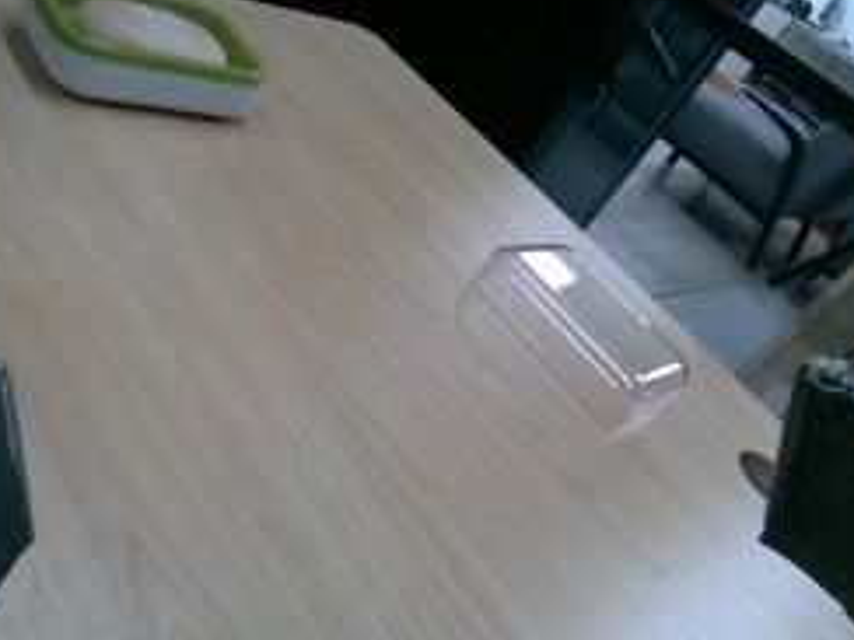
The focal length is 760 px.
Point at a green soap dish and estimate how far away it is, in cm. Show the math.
Position in the image: (127, 75)
Edge pixels: (23, 21), (263, 72)
Size in pixels = sqrt((263 - 23)^2 + (72 - 21)^2) = 245 px
Real size ≈ 13.5 cm
Depth = focal length * real size / size in pixels = 760 * 13.5 / 245 = 41.9 cm
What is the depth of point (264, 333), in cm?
34.3
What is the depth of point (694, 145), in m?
2.461
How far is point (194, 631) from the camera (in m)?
0.228
